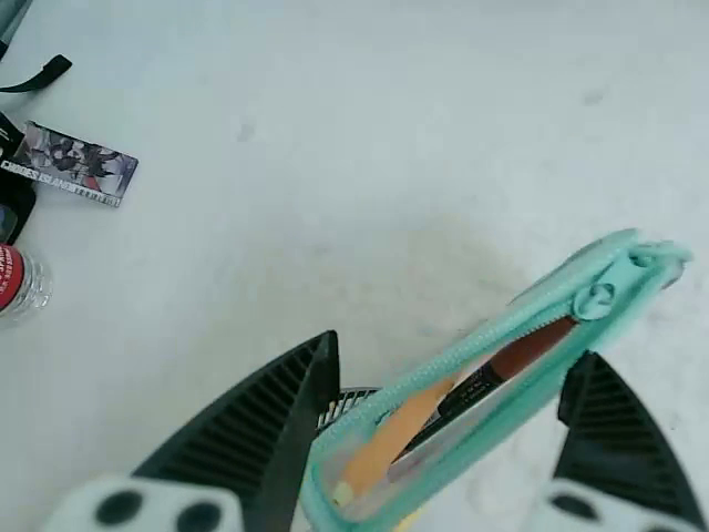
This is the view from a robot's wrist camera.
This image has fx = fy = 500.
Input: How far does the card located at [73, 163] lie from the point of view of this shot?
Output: 450 mm
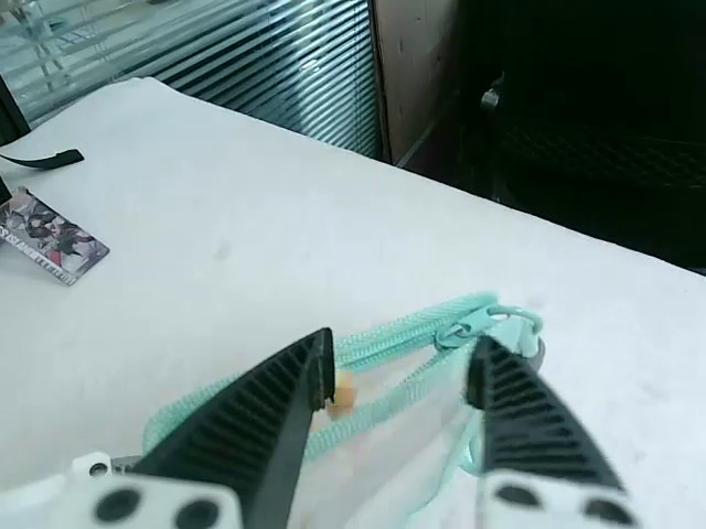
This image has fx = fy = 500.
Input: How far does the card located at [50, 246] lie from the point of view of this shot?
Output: 459 mm
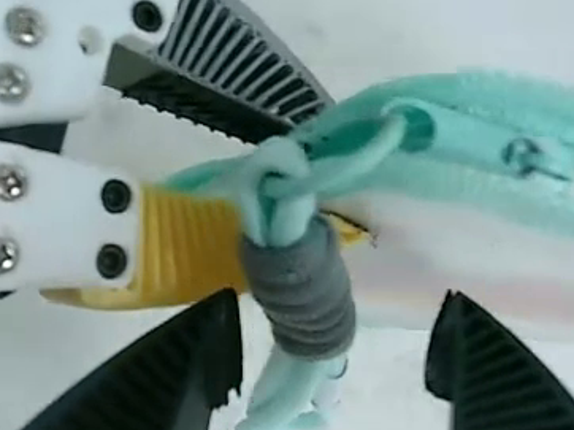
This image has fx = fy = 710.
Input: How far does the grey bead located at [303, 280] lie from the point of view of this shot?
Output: 117 mm
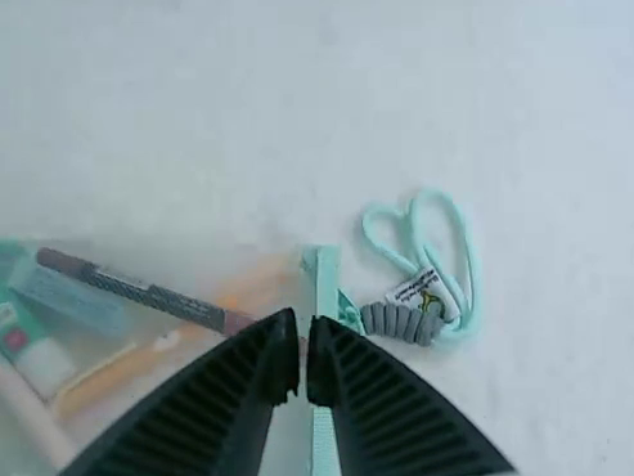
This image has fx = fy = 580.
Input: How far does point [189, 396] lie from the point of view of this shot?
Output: 103 mm
